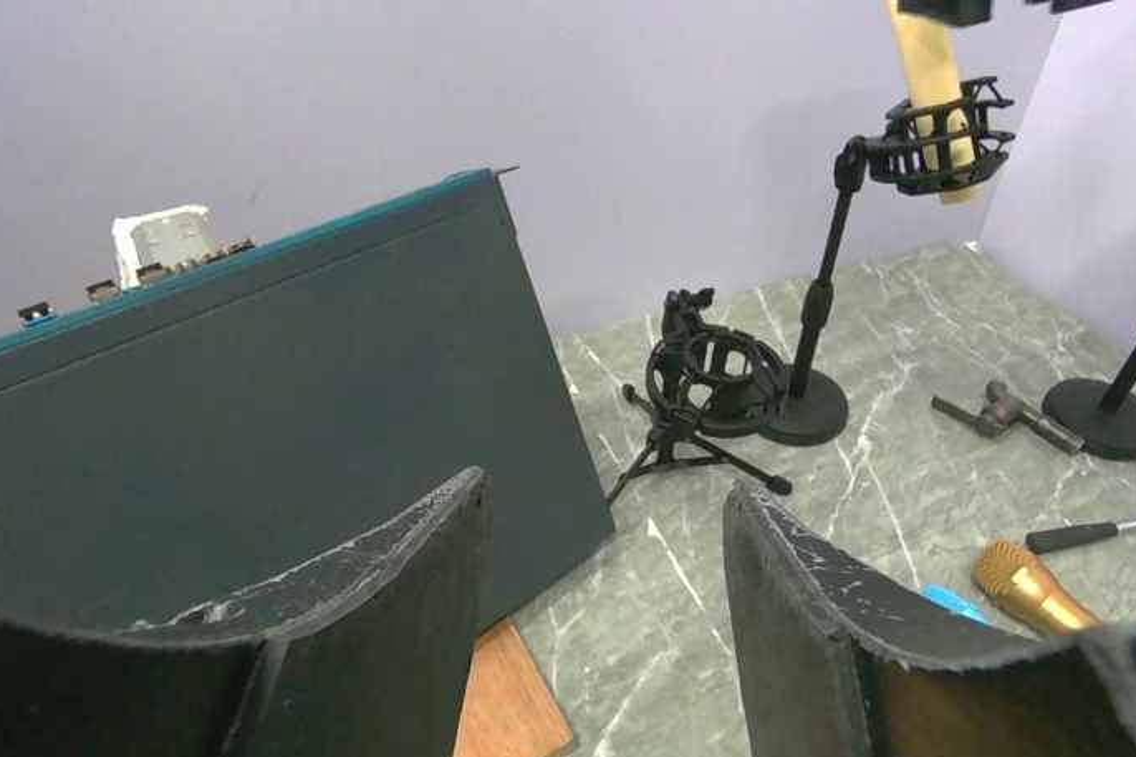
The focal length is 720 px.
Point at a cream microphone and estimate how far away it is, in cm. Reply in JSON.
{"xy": [924, 37], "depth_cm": 47.2}
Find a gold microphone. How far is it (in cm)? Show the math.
Location: (1017, 580)
Edges: (1012, 615), (1052, 576)
Apparent size = sqrt((1052 - 1012)**2 + (615 - 576)**2) = 56 px
True size ~ 4.2 cm
Distance = focal length * true size / apparent size = 720 * 4.2 / 56 = 54.0 cm
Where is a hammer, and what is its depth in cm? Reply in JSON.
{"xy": [1055, 539], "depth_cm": 60.0}
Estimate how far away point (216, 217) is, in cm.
59.3
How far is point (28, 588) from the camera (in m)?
0.336
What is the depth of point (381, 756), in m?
0.084
